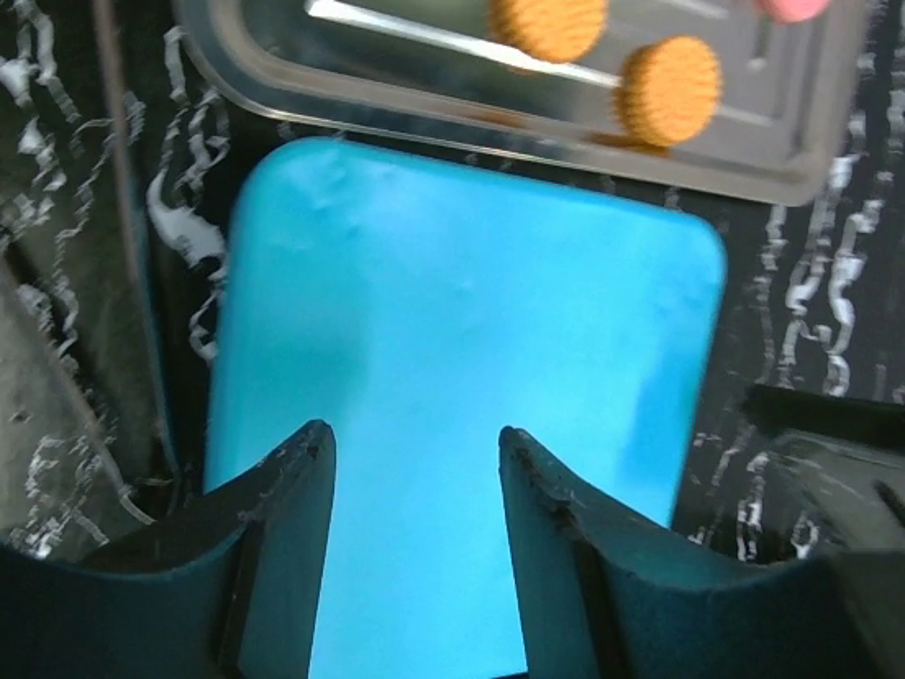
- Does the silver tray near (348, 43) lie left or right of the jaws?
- left
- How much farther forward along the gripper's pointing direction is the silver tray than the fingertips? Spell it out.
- sixteen centimetres
